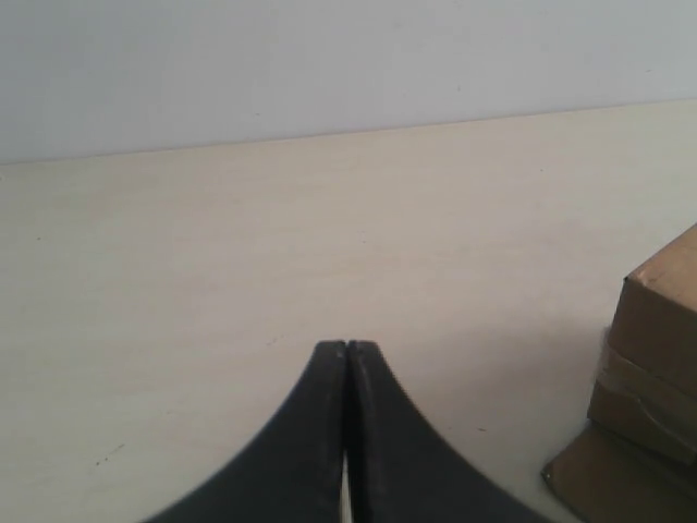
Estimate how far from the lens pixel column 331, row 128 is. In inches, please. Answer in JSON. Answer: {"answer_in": 26.5}
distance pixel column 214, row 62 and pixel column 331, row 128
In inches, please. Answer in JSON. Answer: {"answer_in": 6.2}
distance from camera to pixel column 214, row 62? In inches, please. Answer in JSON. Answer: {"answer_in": 24.1}
